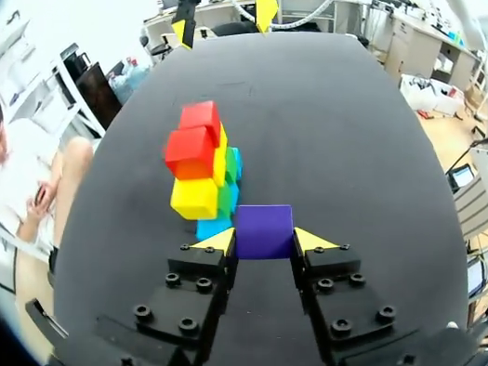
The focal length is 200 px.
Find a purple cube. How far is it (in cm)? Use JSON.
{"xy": [263, 230], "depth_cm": 9.8}
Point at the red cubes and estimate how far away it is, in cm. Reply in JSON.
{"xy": [194, 139], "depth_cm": 14.0}
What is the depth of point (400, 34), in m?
1.264
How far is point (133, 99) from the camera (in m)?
0.420
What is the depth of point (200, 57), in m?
0.523
